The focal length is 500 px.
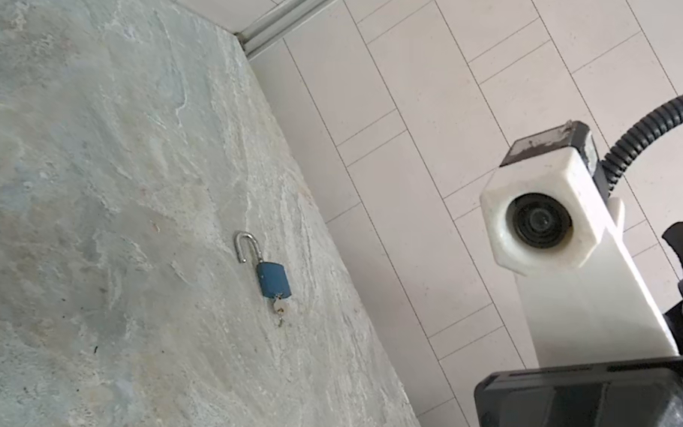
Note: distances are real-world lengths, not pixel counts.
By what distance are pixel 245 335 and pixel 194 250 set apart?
0.090 m

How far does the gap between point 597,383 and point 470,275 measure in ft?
2.120

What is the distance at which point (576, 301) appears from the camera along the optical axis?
6.64 inches

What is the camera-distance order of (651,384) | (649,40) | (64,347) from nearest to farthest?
(651,384) → (64,347) → (649,40)

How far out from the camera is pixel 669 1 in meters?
0.657

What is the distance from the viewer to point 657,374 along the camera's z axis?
0.144m

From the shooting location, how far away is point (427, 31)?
80.4 cm

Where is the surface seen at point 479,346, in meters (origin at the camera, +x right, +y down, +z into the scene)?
(0.225, 0.200, 0.781)

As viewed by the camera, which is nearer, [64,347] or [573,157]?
[573,157]

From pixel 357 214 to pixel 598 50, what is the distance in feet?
1.495

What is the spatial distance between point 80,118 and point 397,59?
19.24 inches

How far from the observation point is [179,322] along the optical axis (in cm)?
45.7

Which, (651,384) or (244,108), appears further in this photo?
(244,108)

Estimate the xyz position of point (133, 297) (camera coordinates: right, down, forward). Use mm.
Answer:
(-153, 60, 432)

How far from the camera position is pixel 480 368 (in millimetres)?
782

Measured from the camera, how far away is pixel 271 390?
51.1 centimetres

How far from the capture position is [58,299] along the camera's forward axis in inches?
15.02

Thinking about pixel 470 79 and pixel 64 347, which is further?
pixel 470 79

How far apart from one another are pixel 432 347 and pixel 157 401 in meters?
0.500

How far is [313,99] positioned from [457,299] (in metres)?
0.399

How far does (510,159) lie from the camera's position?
0.548 feet

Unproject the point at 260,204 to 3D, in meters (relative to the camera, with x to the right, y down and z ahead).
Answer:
(-0.093, -0.010, 0.656)

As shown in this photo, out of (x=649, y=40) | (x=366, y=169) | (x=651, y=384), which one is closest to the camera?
(x=651, y=384)
